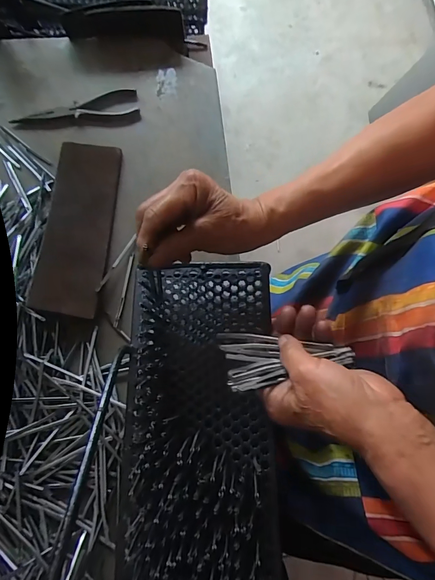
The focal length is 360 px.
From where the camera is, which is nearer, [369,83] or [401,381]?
[401,381]

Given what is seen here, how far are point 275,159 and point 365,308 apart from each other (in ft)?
2.832

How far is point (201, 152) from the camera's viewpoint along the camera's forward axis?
1.732 feet

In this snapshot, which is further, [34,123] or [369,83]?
[369,83]

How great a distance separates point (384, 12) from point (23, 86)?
1.312 metres

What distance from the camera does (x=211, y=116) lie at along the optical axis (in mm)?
538

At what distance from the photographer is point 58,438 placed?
41.8 centimetres

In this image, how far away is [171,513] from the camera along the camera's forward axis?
0.953 feet

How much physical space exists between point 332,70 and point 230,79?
0.354 metres

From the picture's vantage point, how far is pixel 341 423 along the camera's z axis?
0.792ft

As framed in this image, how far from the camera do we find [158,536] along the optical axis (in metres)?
0.286

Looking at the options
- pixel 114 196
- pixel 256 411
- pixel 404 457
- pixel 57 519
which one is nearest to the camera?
pixel 404 457

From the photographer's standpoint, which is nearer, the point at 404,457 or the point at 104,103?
the point at 404,457

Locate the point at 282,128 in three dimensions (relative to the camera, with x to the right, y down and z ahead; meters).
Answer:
(0.207, -0.512, 1.130)

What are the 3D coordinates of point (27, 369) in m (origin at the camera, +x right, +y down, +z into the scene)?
(-0.229, 0.096, 0.429)

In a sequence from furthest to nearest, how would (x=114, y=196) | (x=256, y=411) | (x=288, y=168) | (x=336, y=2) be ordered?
(x=336, y=2) > (x=288, y=168) > (x=114, y=196) > (x=256, y=411)

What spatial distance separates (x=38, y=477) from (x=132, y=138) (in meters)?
0.464

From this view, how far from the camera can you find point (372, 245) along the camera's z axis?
0.417 metres

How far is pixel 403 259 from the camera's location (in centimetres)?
31.9

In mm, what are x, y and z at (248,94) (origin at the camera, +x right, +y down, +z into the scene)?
(101, -636, 1158)

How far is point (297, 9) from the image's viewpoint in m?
1.291

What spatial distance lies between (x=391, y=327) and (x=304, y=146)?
940 mm

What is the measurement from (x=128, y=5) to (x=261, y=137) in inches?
25.83
